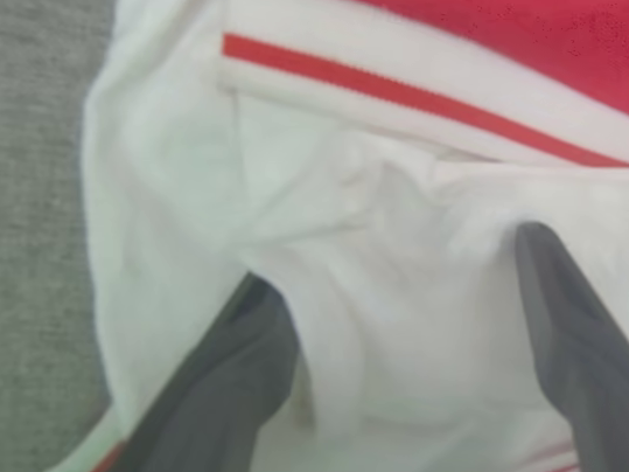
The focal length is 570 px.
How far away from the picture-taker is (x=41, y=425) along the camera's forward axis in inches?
4.23

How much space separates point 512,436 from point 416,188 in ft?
0.175

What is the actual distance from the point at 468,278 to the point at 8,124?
0.083 metres

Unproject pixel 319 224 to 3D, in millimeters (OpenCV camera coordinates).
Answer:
(1, -2, 108)

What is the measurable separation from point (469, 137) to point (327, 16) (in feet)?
0.121

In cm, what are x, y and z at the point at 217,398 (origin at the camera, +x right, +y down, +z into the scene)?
(-1.1, 2.0, 7.5)

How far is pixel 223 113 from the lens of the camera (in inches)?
4.28

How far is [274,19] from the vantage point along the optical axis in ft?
0.358

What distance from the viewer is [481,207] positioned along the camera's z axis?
4.26 inches

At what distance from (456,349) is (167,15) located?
0.081 meters

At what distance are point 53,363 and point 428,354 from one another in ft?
0.211

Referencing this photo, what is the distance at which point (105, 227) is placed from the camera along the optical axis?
0.353ft

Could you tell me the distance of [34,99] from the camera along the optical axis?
0.346ft

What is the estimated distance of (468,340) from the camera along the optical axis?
10.7 cm

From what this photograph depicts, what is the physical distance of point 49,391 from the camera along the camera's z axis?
107 millimetres

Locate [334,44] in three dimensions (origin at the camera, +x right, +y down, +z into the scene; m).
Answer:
(0.004, -0.037, 0.110)

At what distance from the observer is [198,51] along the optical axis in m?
0.108

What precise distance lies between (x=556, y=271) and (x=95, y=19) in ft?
0.294
